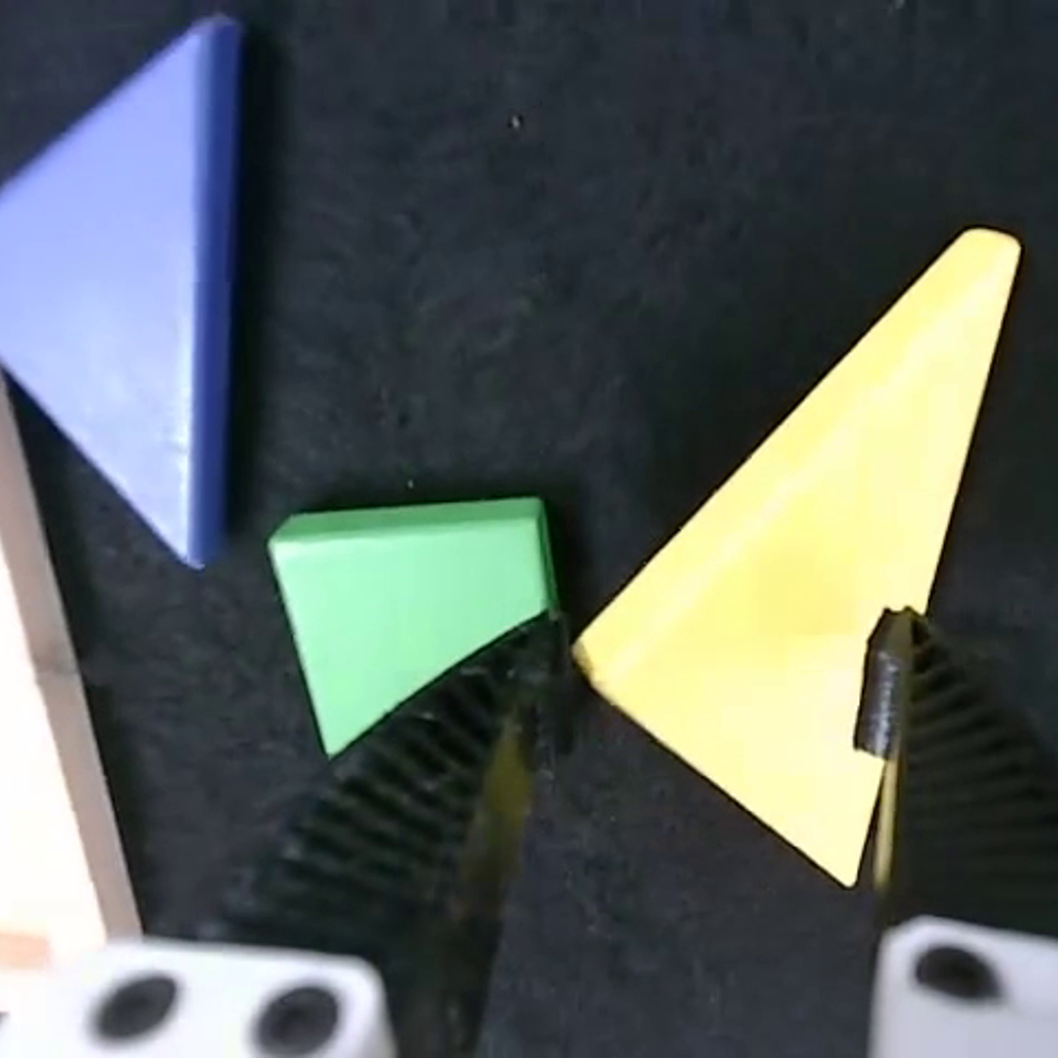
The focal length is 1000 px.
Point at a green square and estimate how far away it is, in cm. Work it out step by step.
Position in the image: (408, 602)
Edges: (293, 641), (550, 569)
Size in pixels = sqrt((550 - 293)^2 + (641 - 569)^2) = 267 px
Real size ≈ 3.5 cm
Distance from the camera = focal length * real size / size in pixels = 1000 * 3.5 / 267 = 13.1 cm
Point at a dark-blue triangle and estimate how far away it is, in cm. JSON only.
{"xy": [126, 265], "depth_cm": 11.1}
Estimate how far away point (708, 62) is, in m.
0.107
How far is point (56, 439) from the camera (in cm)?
13.0
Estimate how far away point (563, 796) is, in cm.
15.2
